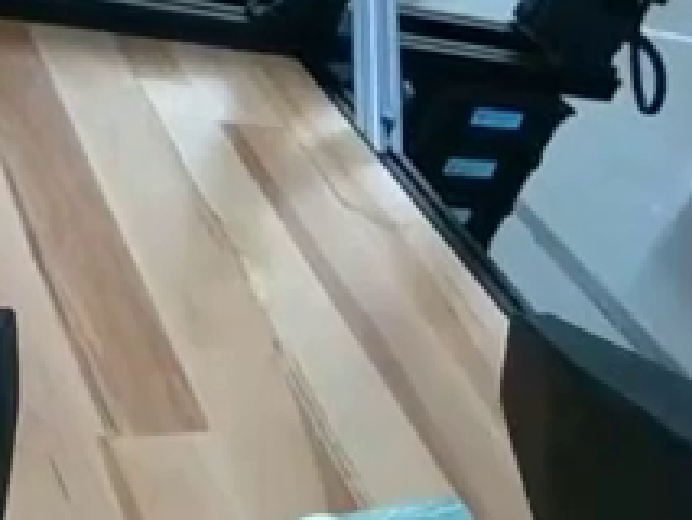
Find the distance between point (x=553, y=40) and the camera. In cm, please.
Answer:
81.3
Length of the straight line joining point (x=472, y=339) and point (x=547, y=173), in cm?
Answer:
268.1
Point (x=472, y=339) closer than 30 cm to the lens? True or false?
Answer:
False
